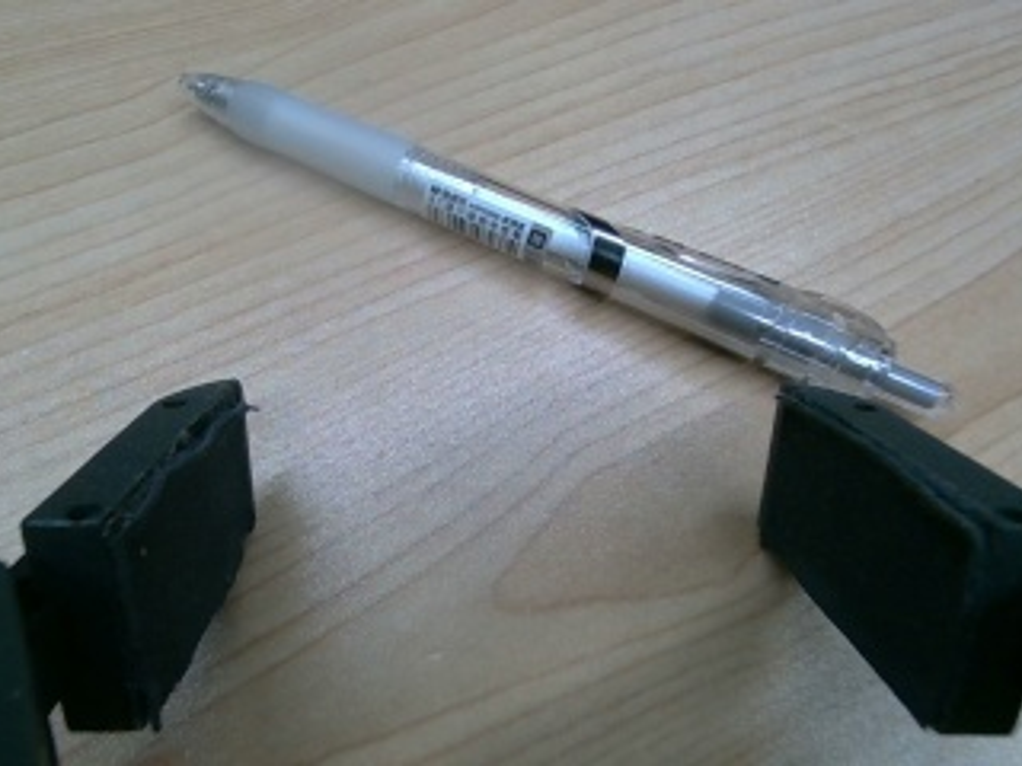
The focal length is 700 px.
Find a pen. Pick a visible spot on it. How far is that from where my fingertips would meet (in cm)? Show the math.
Where the fingertips would meet: pixel (500, 429), depth ≈ 11.4 cm
Pen: pixel (787, 327), depth ≈ 11.1 cm
Ahead = object depth - fingertip depth = 11.1 - 11.4 = -0.3 cm
Right of the fingertips ≈ 4.6 cm
Down from the fingertips ≈ -1.7 cm
Distance = √(ahead² + right² + down²) = √((-0.3)² + 4.6² + (-1.7)²) = 4.9 cm
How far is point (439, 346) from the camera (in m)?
0.120
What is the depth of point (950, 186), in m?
0.138
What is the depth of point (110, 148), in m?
0.142
